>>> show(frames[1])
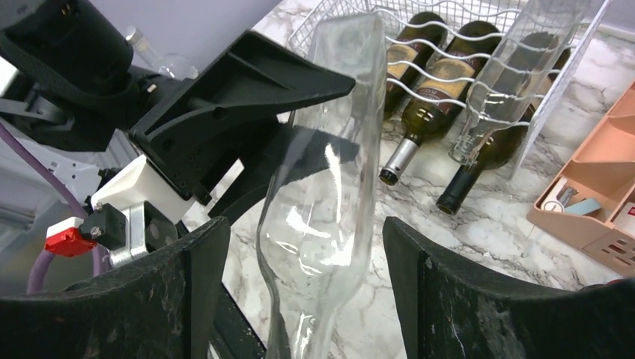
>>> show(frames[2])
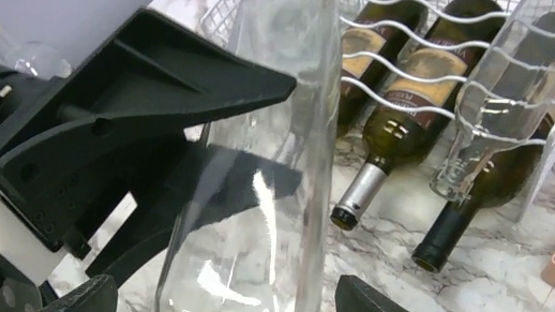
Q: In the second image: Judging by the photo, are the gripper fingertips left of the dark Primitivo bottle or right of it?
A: Left.
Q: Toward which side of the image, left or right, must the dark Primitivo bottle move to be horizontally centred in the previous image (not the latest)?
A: Left.
